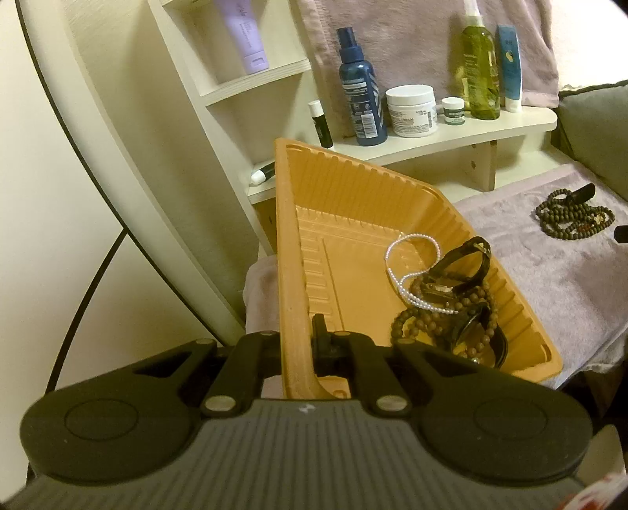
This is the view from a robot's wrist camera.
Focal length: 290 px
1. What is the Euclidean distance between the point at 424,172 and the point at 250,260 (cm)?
33.6 cm
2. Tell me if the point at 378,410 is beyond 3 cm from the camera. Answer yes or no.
yes
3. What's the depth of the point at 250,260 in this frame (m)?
0.526 m
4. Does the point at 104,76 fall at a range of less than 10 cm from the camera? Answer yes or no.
no
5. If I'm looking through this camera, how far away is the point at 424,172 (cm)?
41.4 cm
